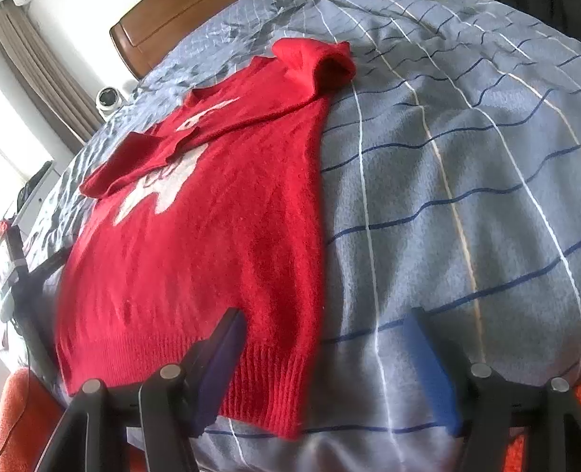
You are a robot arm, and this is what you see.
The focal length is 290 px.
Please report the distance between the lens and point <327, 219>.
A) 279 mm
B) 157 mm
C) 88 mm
B
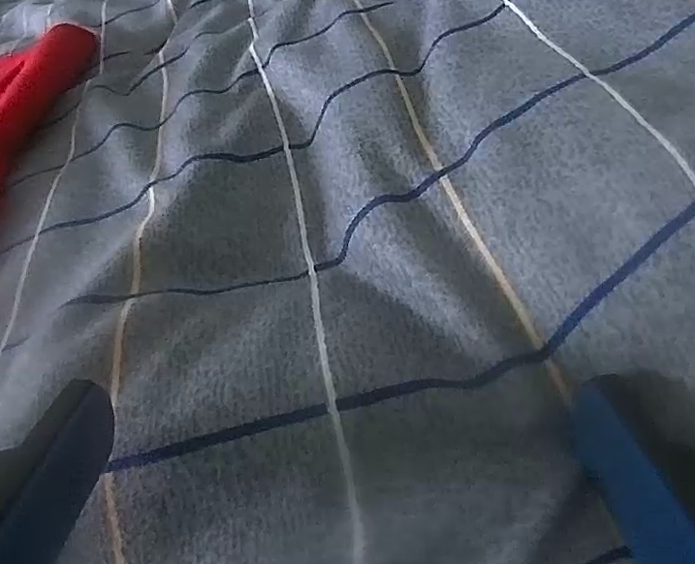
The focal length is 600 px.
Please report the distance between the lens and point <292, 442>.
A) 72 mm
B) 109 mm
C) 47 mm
B
